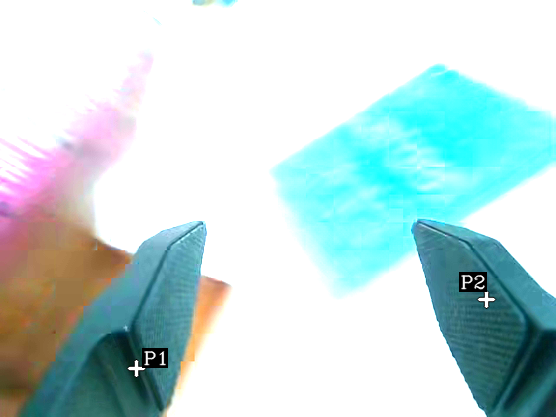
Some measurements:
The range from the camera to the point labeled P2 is 6.9 cm.
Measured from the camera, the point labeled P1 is 6.2 cm away.
